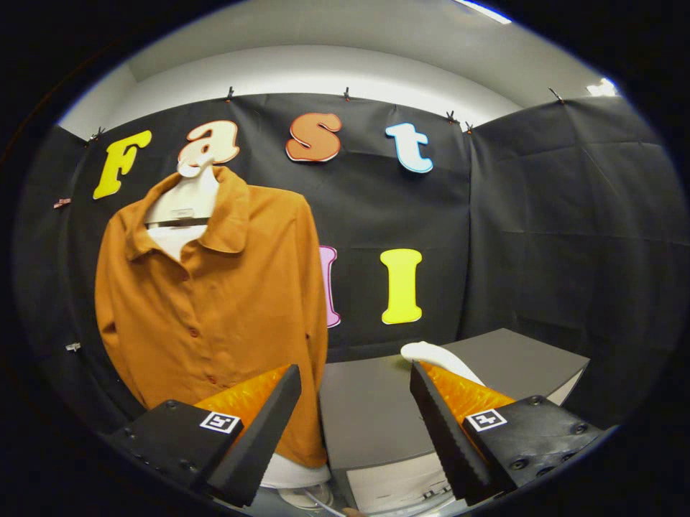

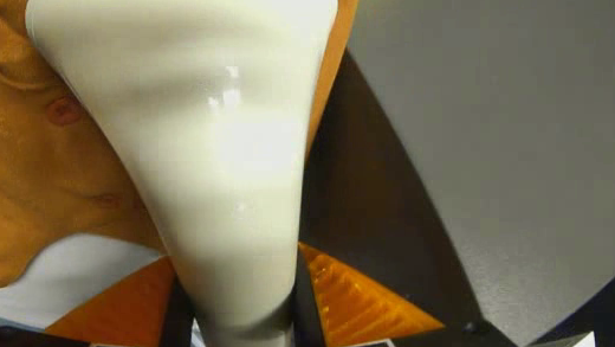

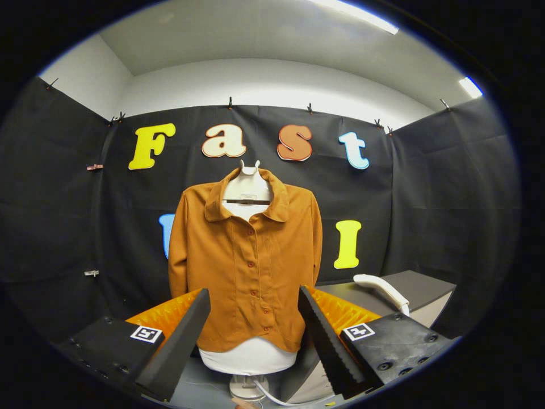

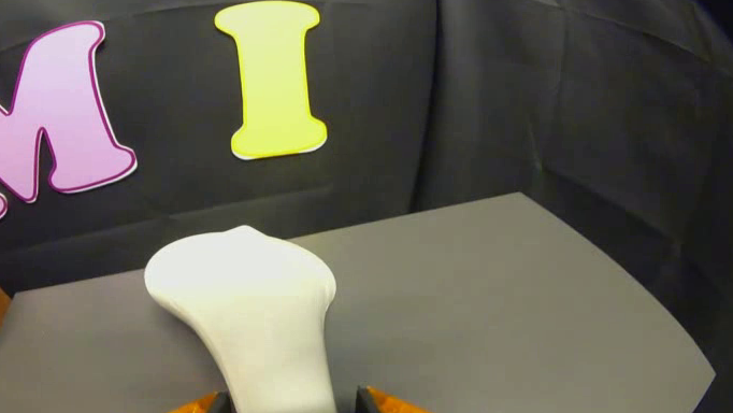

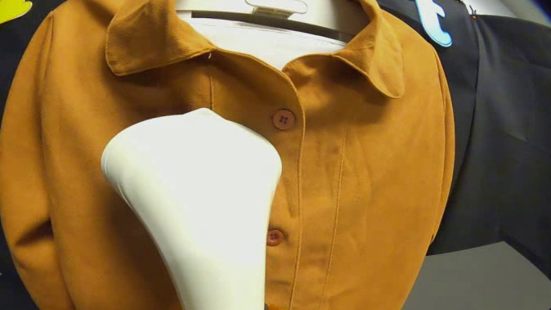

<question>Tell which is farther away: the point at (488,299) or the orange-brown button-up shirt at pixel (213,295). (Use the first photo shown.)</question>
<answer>the point at (488,299)</answer>
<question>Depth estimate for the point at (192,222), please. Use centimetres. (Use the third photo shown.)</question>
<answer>45.5cm</answer>
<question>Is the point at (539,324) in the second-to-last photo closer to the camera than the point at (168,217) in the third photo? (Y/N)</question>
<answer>Y</answer>
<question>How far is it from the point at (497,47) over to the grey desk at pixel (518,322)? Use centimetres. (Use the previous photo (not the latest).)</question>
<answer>65.7cm</answer>
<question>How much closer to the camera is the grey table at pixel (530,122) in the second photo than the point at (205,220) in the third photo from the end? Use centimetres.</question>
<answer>28.8cm</answer>
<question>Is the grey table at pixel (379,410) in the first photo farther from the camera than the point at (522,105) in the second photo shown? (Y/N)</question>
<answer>Y</answer>
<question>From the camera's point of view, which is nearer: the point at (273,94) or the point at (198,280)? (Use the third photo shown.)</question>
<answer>the point at (198,280)</answer>
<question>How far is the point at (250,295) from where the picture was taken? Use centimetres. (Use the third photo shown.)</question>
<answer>43.8cm</answer>
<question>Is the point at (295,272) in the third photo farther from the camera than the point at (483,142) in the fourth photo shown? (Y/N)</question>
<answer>N</answer>
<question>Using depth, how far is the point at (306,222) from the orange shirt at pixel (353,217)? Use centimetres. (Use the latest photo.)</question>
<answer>4.6cm</answer>
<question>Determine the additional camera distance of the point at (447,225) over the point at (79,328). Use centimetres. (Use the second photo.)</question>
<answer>6.2cm</answer>
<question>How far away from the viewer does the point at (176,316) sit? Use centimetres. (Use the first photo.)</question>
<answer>27.2cm</answer>
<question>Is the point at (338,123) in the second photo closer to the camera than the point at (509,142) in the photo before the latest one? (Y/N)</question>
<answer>Y</answer>
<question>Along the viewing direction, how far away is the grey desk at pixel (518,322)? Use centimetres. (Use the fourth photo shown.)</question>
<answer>20.4cm</answer>
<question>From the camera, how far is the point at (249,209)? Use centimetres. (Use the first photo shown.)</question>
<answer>32.7cm</answer>
